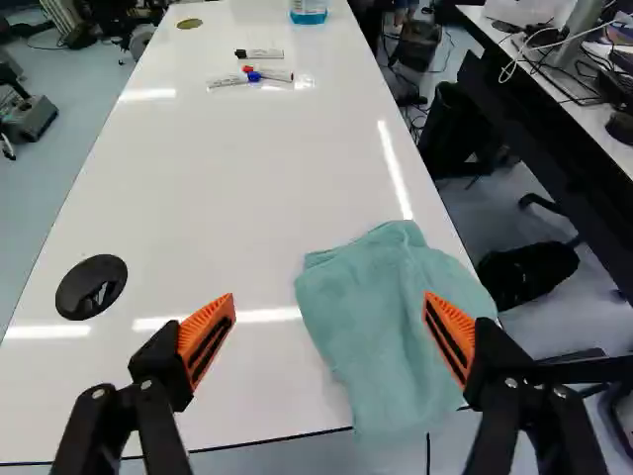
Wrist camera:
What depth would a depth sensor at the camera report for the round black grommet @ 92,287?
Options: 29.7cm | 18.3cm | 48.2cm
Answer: 29.7cm
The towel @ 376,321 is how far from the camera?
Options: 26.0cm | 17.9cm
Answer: 26.0cm
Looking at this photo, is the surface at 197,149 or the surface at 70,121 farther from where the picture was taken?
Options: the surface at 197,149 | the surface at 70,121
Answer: the surface at 70,121
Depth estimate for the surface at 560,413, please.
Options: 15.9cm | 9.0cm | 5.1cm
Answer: 9.0cm
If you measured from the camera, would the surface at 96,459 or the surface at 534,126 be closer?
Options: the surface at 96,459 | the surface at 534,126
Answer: the surface at 96,459
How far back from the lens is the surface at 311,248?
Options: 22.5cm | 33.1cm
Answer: 33.1cm
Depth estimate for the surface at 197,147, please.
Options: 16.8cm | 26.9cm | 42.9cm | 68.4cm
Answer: 42.9cm
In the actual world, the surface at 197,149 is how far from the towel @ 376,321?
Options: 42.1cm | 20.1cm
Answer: 42.1cm
